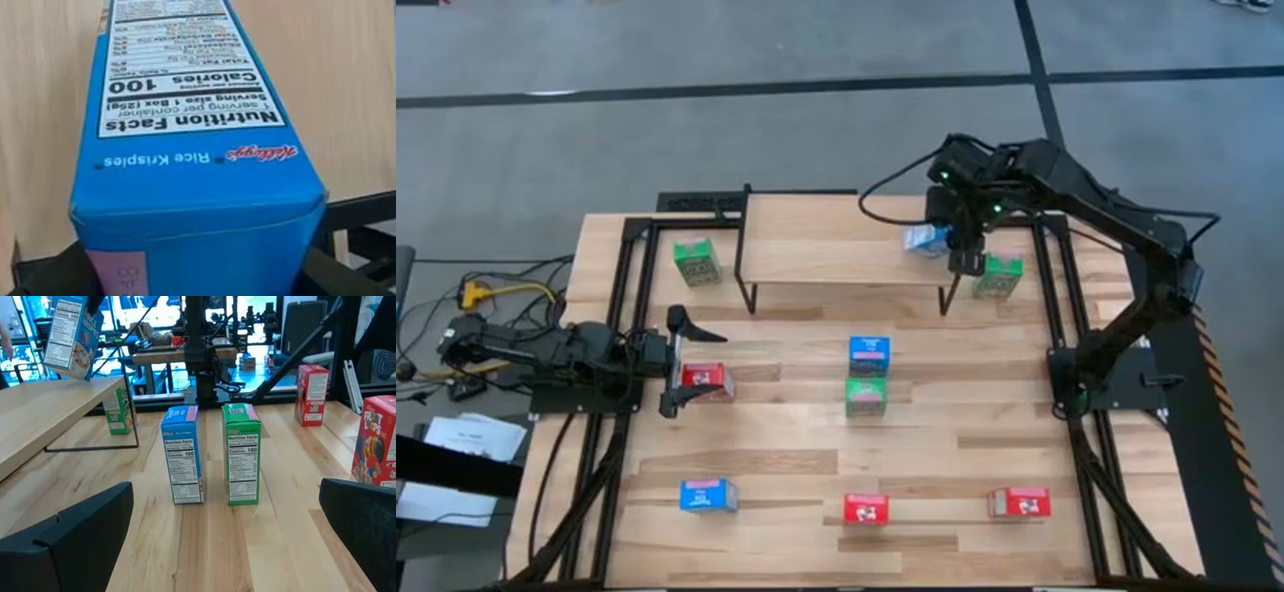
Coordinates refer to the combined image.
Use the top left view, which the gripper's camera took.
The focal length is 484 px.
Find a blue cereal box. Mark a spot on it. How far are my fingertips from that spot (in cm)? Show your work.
Where the fingertips would meet: pixel (184, 248), depth ≈ 10.9 cm
Blue cereal box: pixel (195, 214), depth ≈ 6.9 cm
Forward = object depth − fingertip depth = 6.9 − 10.9 = -4.0 cm
Right of the fingertips ≈ -0.2 cm
Down from the fingertips ≈ -1.2 cm
Total distance = √(forward² + right² + down²) = √((-4.0)² + (-0.2)² + (-1.2)²) = 4.2 cm
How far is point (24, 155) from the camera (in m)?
0.204
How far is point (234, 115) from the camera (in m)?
0.086
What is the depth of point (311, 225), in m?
0.072
